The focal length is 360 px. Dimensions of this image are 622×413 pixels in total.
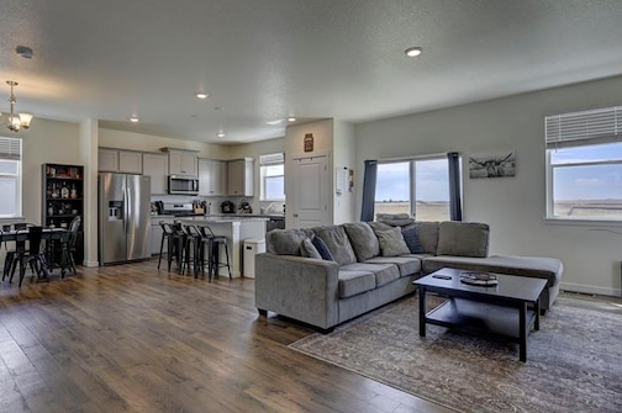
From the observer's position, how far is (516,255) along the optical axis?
5.62m

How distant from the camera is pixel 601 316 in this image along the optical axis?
404 centimetres

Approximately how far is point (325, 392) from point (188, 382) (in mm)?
947

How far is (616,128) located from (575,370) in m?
3.58

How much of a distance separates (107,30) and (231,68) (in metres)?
1.36

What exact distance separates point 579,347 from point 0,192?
27.5 feet

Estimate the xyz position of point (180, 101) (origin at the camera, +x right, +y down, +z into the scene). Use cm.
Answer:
(-205, -165, 555)

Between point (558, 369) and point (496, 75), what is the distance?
3.38m

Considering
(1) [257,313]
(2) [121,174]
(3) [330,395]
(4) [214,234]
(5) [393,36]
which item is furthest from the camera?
(2) [121,174]

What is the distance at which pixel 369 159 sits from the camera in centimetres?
705

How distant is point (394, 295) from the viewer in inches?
174

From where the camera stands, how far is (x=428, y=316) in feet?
11.5

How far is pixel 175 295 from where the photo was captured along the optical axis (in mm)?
4778

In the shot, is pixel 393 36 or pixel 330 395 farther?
pixel 393 36

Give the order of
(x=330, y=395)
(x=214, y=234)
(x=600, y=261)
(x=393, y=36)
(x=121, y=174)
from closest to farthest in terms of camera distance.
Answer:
(x=330, y=395) < (x=393, y=36) < (x=600, y=261) < (x=214, y=234) < (x=121, y=174)

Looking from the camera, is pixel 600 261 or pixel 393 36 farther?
pixel 600 261

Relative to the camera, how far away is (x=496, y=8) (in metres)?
2.95

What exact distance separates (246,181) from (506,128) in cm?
600

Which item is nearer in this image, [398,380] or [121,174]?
[398,380]

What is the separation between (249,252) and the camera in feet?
19.4

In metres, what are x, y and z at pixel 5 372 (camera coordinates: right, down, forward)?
(-2.24, 1.22, 2.56)

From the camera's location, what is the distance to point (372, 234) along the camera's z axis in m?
5.08

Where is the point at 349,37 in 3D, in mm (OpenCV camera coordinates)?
(360, -1603, 3416)
